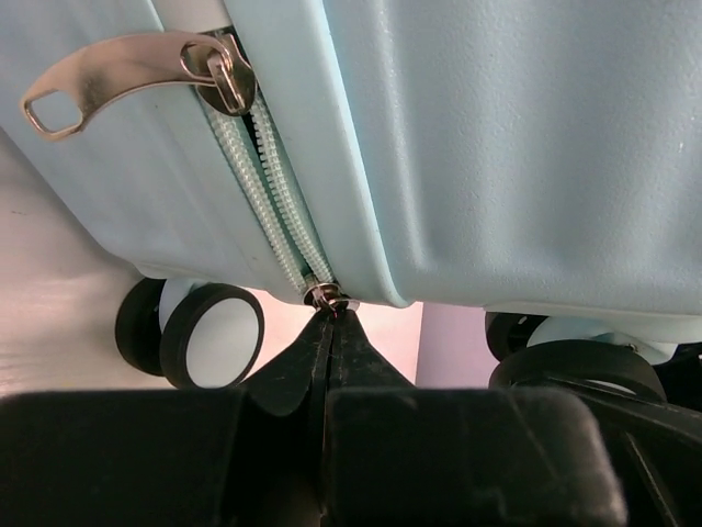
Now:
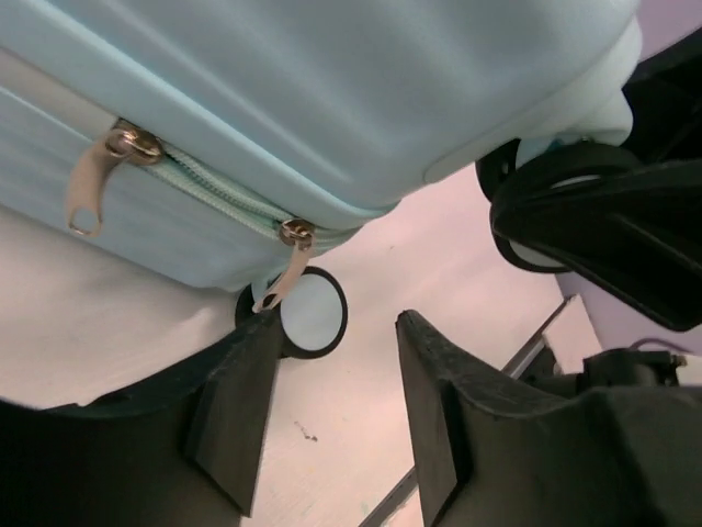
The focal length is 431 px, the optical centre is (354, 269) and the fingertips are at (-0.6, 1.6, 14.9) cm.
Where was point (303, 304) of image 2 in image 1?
[216, 326]
